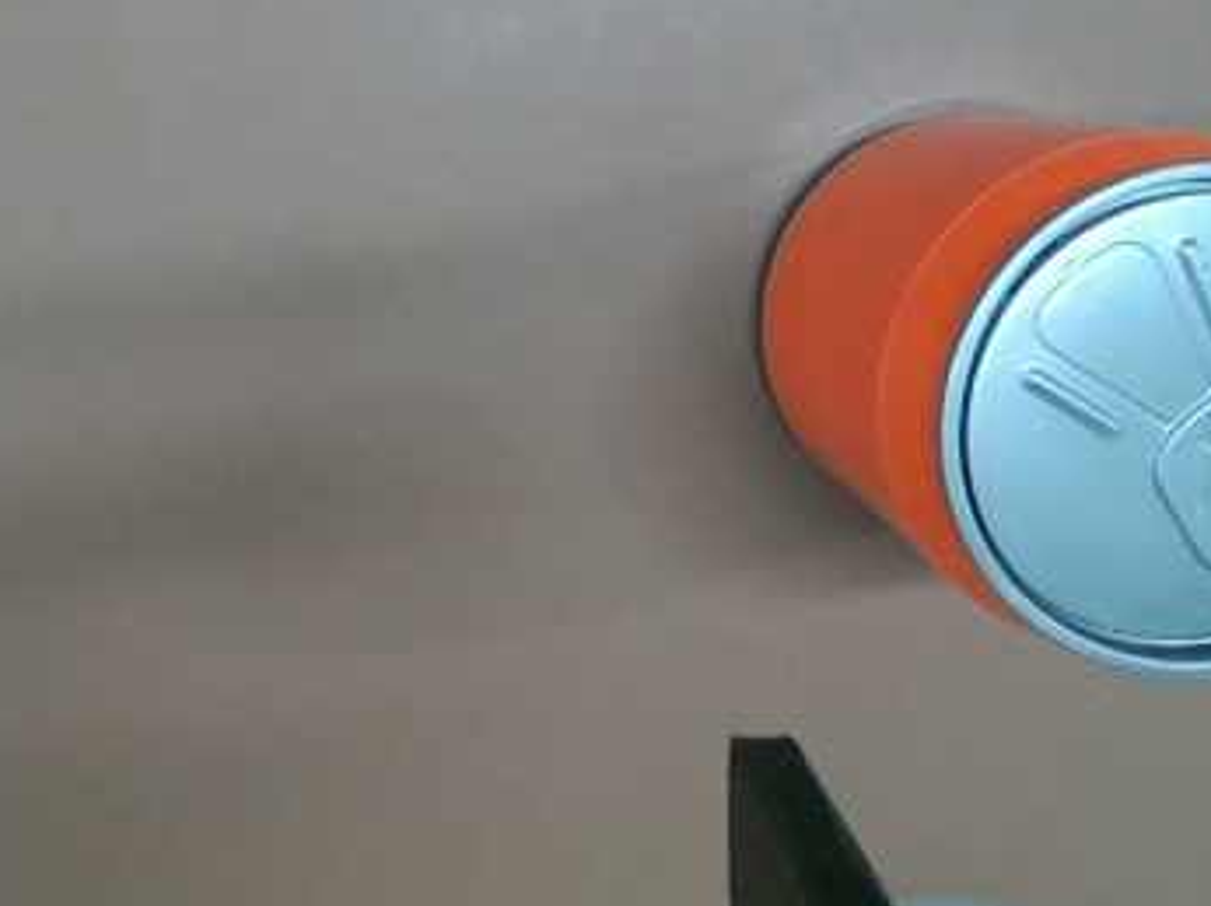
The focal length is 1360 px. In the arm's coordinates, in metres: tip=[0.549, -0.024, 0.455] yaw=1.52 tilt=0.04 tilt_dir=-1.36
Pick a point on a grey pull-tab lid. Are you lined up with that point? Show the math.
Grey pull-tab lid: at (1209, 383)
Where the gripper would land: (426, 270)
Offset right in the image ≈ 0.248 m
Offset up in the image ≈ -0.011 m
Image right, in the arm's axes = (cos(yaw), sin(yaw)) = (cos(1.52), sin(1.52)) = (0.051, 0.999)
Image up, in the arm's axes = (-sin(yaw), cos(yaw)) = (-0.999, 0.051)
Move = offset right * image right + offset up * image up = 0.248 * (0.051, 0.999) + (-0.011) * (-0.999, 0.051) = (0.024, 0.247) m
New position = tip + move = (0.549, -0.024) + (0.024, 0.247) = (0.573, 0.223) m
Distance to move = sqrt(0.024^2 + 0.247^2) = 0.248 m
Lined up (within 0.02 m)? 0.248 >= 0.02, so no
